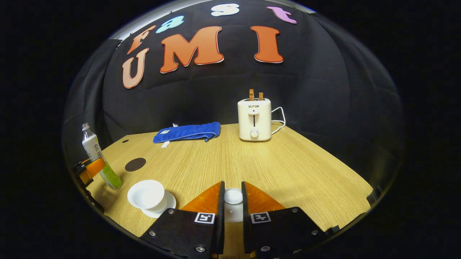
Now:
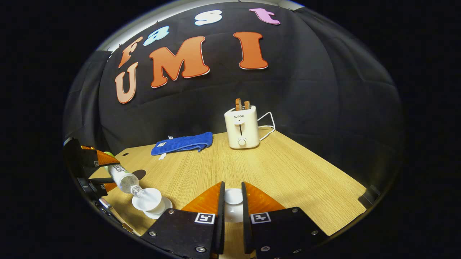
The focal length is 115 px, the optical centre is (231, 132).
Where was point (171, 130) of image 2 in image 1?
[175, 119]
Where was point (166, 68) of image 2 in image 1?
[178, 54]
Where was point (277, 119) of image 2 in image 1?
[287, 115]
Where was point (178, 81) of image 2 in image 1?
[189, 67]
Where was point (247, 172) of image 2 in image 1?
[260, 166]
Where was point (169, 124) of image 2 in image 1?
[174, 111]
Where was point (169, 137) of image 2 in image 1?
[173, 125]
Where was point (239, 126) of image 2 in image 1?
[253, 116]
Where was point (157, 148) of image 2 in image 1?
[160, 136]
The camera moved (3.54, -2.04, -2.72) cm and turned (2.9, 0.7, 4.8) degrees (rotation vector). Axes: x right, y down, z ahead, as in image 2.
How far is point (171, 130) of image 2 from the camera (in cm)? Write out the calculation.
Same point in image 1: (175, 119)
Lens distortion: too large to triangulate
Depth by eye ≈ 66.4 cm
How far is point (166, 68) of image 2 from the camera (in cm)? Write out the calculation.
Same point in image 1: (178, 54)
Lens distortion: too large to triangulate
Depth by eye ≈ 49.4 cm
